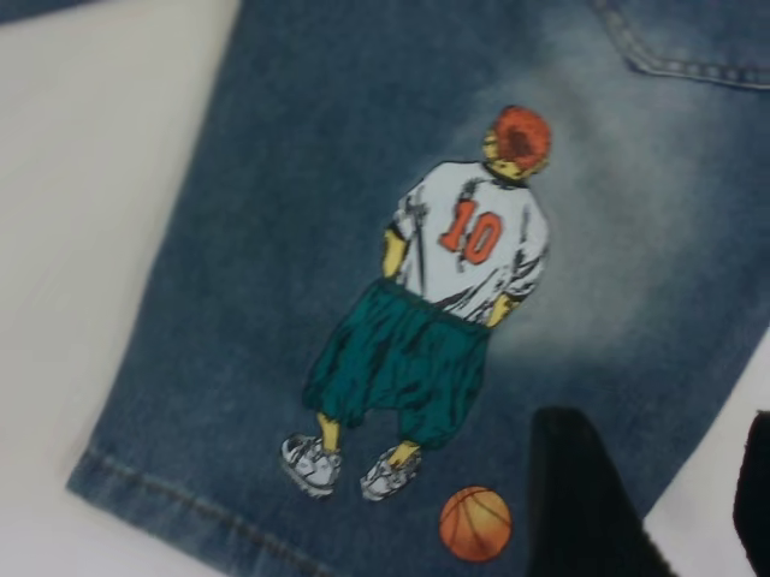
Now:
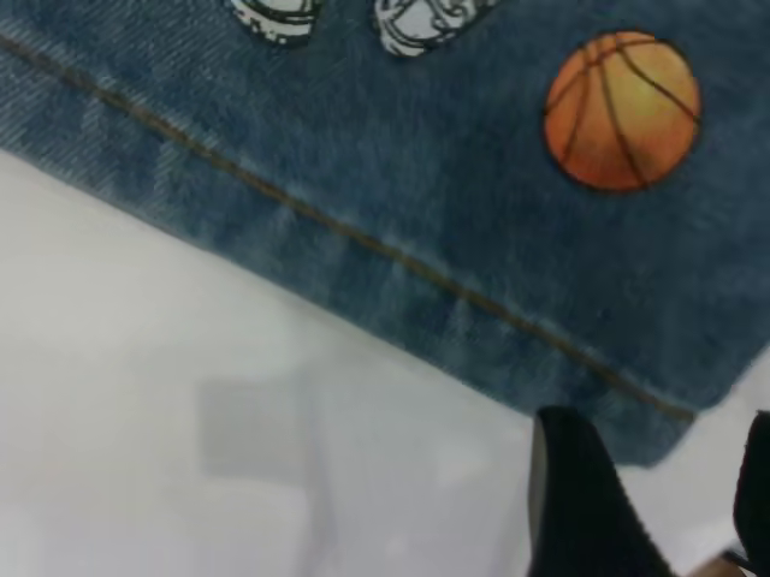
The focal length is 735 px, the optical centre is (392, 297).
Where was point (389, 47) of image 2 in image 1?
[367, 497]
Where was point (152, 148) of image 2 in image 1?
[256, 550]
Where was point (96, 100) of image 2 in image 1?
[233, 529]
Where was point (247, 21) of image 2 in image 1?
[302, 488]
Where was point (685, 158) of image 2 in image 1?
[507, 544]
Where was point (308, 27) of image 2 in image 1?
[331, 490]
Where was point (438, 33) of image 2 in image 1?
[389, 490]
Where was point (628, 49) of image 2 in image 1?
[475, 494]
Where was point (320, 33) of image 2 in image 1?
[336, 492]
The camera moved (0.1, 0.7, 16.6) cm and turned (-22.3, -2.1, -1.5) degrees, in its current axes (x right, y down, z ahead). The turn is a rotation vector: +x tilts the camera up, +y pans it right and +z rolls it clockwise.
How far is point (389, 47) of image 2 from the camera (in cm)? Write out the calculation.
Match in image 1: (367, 497)
Lens distortion: small
Without the rotation = (367, 497) rotated by (22.3, 2.1, 1.5) degrees = (393, 205)
Parallax in y = 205 − 47 = 158 px
Pixels from centre = 205 − 297 = -92 px
Depth = (focal length × move down − pixels from centre × move ahead) / parallax = (735 × 0.7 − (-92) × 16.6) / 158 = (514.5 − (-1527.2)) / 158 = 2041.7 / 158 = 12.9 cm
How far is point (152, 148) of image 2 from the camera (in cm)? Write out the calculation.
Match in image 1: (256, 550)
Lens distortion: small
Without the rotation = (256, 550) rotated by (22.3, 2.1, 1.5) degrees = (288, 251)
Parallax in x = 288 − 152 = 136 px
Pixels from centre = 288 − 392 = -104 px
Depth = (focal length × move right − pixels from centre × move ahead) / parallax = (735 × 0.1 − (-104) × 16.6) / 136 = (73.5 − (-1726.4)) / 136 = 1799.9 / 136 = 13.2 cm
